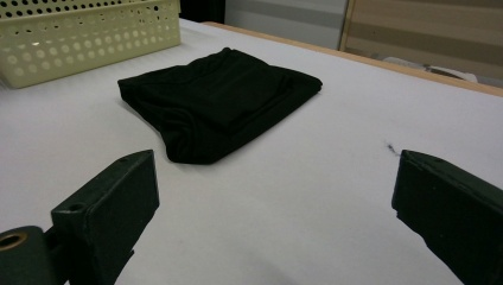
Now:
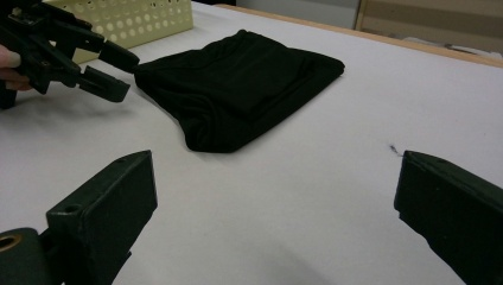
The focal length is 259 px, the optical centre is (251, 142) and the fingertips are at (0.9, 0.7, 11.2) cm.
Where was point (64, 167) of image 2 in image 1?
[44, 177]
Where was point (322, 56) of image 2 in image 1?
[300, 74]
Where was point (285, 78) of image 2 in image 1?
[265, 94]
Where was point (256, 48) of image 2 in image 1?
[239, 65]
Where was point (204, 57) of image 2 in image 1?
[189, 73]
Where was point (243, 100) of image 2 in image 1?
[224, 114]
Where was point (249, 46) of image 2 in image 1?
[233, 63]
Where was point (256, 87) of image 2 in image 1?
[237, 102]
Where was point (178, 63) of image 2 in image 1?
[163, 78]
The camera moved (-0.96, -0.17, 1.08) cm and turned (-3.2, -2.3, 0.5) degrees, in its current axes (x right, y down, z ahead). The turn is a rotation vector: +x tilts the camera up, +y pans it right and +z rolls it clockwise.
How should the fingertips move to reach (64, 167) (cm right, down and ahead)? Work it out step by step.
Match in image 1: (44, 177)
Lens distortion: small
Without the rotation = (44, 177) rotated by (3.2, 2.3, -0.5) degrees = (62, 163)
Disparity in y = 163 − 167 = -4 px, too small to triangulate
Estimated depth ≈ 20.4 cm
Right of the camera ≈ -14.9 cm
Down from the camera ≈ 2.0 cm
Offset = (right, down, depth) − fingertips = (-14.9, 2.0, 20.4) − (0.9, 0.7, 11.2) = (-15.8, 1.3, 9.2) cm
Between the fingers? no
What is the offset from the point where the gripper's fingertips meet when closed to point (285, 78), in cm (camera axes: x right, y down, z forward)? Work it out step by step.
Match in image 1: (265, 94)
Lens distortion: small
Without the rotation = (265, 94) rotated by (3.2, 2.3, -0.5) degrees = (275, 79)
Disparity in x = 275 − 285 = -10 px
Pixels from centre = 275 − 251 = 24 px
Depth = (focal length × move right − pixels from centre × move ahead) ÷ disparity = (259 × (-0.96) − 24 × 1.08) ÷ (-10) = (-248.64 − 25.92) ÷ (-10) = -274.56 ÷ (-10) = 27.5 cm
Right of the camera = (x − centre x) × depth ÷ focal length = (285 − 251) × 27.5 ÷ 259 = 3.6 cm
Down from the camera = (y − centre y) × depth ÷ focal length = (78 − 142) × 27.5 ÷ 259 = -6.8 cm
Offset = (right, down, depth) − fingertips = (3.6, -6.8, 27.5) − (0.9, 0.7, 11.2) = (2.7, -7.5, 16.3) cm
Between the fingers? no
